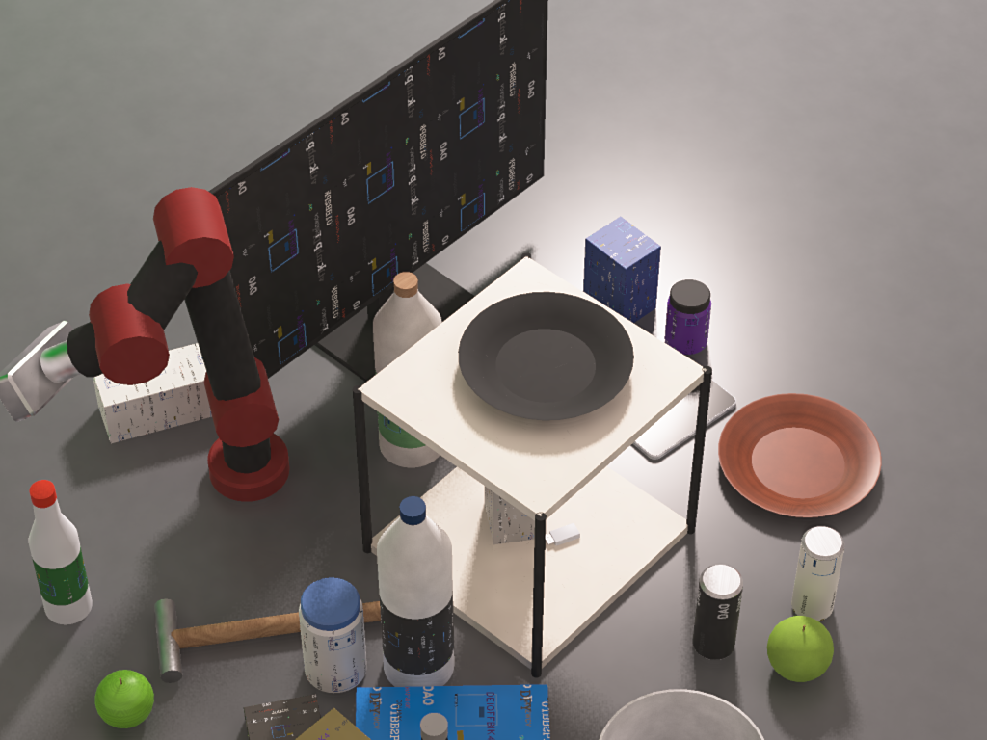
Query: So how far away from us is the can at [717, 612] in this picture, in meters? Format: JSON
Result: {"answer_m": 2.75}
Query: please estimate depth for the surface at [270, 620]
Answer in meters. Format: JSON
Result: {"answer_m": 2.84}
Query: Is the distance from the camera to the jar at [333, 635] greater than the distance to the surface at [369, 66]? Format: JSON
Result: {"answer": false}
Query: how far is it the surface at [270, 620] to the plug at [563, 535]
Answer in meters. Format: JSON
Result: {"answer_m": 0.39}
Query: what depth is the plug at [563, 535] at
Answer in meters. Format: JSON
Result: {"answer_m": 2.93}
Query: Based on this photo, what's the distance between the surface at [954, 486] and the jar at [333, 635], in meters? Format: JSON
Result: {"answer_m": 0.88}
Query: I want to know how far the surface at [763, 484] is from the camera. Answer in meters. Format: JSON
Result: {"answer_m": 3.01}
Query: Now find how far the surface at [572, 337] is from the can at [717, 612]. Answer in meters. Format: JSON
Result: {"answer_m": 0.38}
